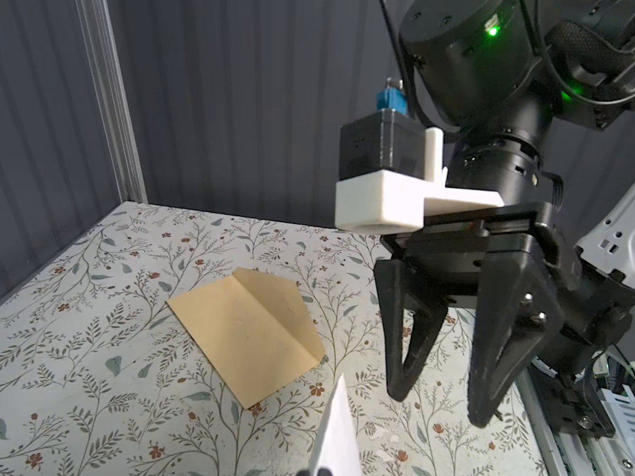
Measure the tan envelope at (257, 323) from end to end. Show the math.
Physical span ≈ 16.5 cm
Opposite edges: (205, 355), (302, 297)
Apparent span = √((302 - 205)² + (355 - 297)²) = 113 px
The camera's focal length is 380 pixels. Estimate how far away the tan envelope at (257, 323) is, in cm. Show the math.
Distance from the camera = focal length · physical span / apparent span = 380 · 16.5 / 113 = 55.5 cm
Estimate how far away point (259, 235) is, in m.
0.71
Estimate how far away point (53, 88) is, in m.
0.60
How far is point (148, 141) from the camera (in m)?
0.76
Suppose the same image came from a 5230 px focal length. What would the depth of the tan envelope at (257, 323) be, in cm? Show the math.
Distance from the camera = focal length · physical span / apparent span = 5230 · 16.5 / 113 = 763.7 cm
